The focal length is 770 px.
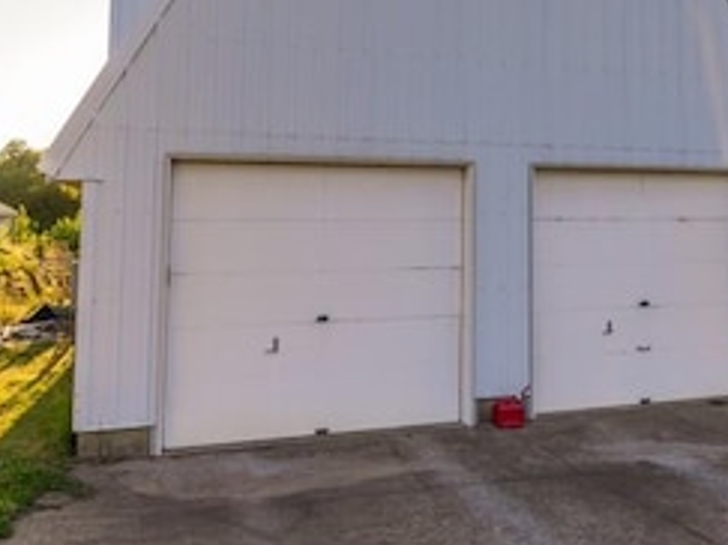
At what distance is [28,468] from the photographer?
6766 mm

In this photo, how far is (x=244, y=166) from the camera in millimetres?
7362

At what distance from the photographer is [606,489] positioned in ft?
20.0

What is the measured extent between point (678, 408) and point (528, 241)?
2.57 m

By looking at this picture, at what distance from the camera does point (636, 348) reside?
8608 millimetres

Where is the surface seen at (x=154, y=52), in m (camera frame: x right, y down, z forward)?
(-1.85, -2.01, 6.90)

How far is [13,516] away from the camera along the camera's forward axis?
5.84 m

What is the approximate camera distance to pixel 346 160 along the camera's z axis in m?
7.53

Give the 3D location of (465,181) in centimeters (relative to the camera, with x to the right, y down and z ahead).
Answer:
(108, -99, 790)

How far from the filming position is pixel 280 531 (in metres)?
5.49

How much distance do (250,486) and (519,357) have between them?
308cm

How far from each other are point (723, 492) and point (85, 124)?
5.98m

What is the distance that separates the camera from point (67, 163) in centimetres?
677

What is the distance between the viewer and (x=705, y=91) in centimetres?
856

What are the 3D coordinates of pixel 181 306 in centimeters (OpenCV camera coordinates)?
(-160, 24, 728)
